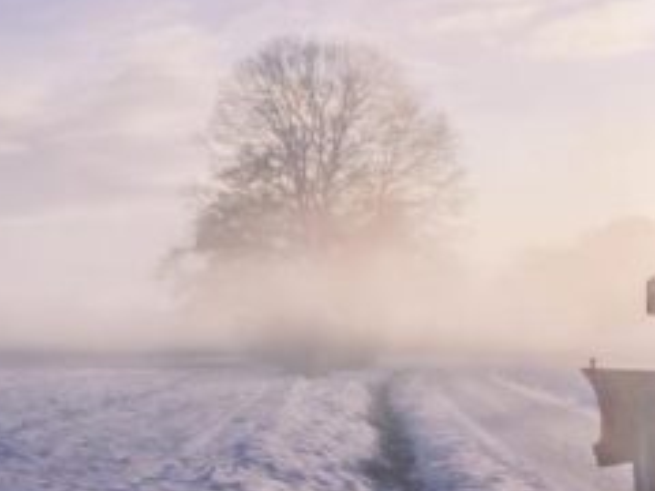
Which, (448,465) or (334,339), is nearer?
(448,465)

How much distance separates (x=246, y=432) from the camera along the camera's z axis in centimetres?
1951

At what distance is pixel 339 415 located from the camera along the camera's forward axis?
23651mm

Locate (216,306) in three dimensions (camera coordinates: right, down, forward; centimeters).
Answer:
(-409, 233, 4727)

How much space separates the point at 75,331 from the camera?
81.2 m

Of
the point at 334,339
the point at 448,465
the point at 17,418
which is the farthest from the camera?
the point at 334,339

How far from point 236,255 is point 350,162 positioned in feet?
17.9

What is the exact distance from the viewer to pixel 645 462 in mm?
11984

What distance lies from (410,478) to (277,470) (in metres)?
2.12

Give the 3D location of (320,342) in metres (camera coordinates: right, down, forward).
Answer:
(-0.17, 3.42, 43.23)

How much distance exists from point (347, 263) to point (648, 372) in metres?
32.7

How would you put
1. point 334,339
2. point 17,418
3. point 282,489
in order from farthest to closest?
point 334,339, point 17,418, point 282,489

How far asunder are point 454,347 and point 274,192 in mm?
24546

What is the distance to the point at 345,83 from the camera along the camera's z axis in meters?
45.8

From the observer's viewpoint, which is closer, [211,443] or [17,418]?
[211,443]

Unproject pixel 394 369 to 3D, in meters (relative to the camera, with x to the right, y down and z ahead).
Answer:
(2.48, 4.53, 44.19)

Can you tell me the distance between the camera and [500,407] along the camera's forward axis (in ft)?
83.9

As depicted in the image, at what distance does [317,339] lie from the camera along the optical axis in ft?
142

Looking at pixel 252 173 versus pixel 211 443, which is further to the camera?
pixel 252 173

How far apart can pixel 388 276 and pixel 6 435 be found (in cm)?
2644

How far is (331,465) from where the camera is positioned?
1632 centimetres

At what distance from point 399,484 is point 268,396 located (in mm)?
12424

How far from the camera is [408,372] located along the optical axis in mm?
42041
